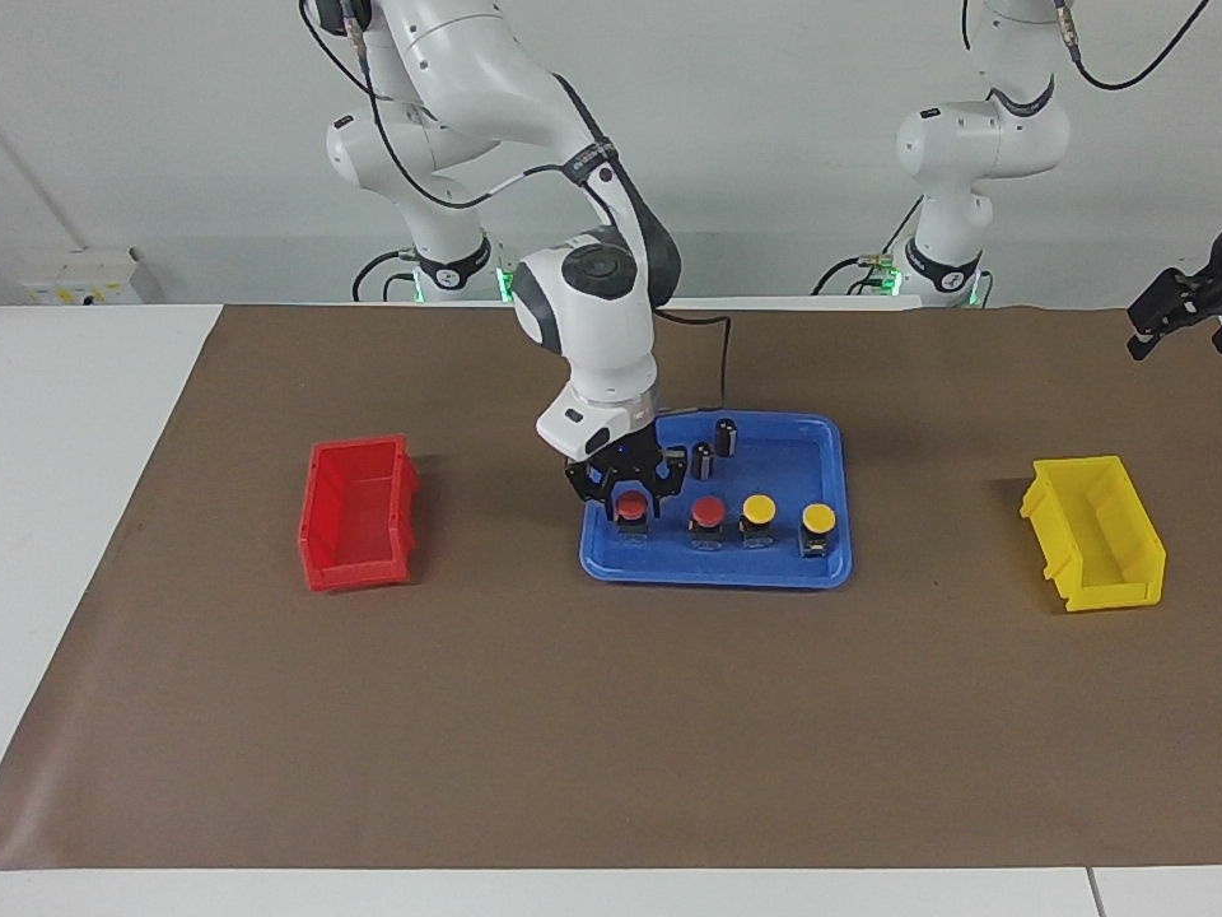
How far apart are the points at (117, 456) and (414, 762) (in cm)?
61.7
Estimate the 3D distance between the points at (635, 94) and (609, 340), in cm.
110.4
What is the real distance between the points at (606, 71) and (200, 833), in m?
1.427
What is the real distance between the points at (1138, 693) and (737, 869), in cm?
49.7
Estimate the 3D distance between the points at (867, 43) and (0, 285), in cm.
212.5
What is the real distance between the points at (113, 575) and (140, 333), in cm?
42.6
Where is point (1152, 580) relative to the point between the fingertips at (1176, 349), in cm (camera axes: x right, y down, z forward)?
7.5, 25.1, 16.8
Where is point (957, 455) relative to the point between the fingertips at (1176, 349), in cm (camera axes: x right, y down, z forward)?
-10.7, 10.2, 31.9
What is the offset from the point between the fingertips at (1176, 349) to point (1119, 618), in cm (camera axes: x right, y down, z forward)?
4.3, 29.9, 18.2
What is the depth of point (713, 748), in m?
0.850
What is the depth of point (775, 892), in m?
0.769
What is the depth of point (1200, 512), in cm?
103.7
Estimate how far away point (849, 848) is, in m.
0.790
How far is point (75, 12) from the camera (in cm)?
143.1
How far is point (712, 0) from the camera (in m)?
1.468
